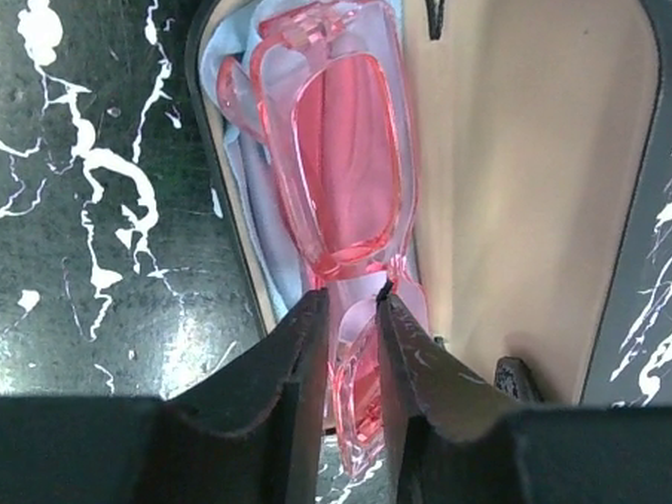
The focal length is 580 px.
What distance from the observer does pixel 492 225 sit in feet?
0.528

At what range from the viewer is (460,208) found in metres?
0.171

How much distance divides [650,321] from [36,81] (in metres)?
0.279

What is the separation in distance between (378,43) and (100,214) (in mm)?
86

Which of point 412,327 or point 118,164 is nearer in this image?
point 412,327

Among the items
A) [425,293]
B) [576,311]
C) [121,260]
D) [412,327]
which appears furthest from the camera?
[425,293]

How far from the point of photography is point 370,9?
0.429 ft

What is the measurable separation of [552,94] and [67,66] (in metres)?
0.109

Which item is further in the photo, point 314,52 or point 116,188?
point 116,188

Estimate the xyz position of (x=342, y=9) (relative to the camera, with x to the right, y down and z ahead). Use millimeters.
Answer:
(2, -55, 129)

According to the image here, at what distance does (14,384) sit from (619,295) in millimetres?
175

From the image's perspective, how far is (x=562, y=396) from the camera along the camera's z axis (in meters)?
0.159

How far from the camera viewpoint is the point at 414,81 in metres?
0.149

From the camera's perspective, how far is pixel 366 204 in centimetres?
15.5

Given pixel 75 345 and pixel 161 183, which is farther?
pixel 75 345

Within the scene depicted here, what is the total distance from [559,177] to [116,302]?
130 millimetres

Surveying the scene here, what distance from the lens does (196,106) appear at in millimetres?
145

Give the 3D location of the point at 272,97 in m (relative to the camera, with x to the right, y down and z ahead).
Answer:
(-0.015, -0.036, 0.135)

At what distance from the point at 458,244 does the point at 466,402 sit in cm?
10.5

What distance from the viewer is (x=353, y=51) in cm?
13.3

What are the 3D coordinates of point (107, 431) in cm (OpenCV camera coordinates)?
(-1.3, 1.0, 3.4)

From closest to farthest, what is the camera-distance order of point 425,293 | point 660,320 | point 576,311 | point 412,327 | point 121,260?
point 412,327
point 576,311
point 121,260
point 425,293
point 660,320

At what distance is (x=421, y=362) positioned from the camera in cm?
9.7
